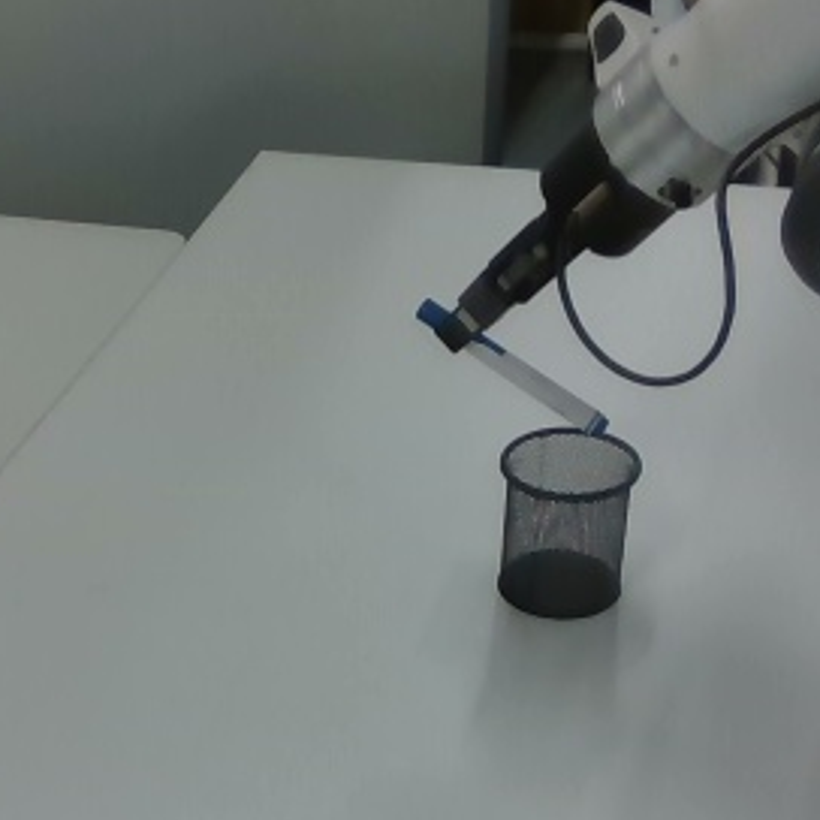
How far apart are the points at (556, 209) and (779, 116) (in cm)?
13.5
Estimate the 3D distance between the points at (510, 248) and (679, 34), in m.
0.17
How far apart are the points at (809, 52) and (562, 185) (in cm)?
16.2
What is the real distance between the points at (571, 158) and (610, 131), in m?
0.04
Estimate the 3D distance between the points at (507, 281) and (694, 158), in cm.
12.9
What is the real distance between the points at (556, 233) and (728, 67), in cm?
14.3
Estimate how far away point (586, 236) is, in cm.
107.0
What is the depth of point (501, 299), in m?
1.09
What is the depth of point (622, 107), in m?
1.02
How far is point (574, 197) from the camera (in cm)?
106.2
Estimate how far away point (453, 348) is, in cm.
118.1
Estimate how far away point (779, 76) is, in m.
0.96
